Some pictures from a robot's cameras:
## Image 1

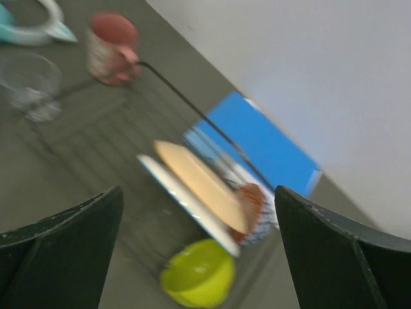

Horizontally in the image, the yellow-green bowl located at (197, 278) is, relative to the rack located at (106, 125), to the right.
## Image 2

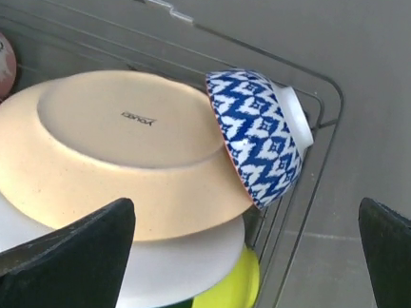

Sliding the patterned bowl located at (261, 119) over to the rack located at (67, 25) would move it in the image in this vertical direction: up.
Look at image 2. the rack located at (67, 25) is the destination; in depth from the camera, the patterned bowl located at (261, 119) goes farther
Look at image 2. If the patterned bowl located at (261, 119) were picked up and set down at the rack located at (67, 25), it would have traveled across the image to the left.
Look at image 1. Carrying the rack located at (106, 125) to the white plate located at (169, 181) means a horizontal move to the right in the frame.
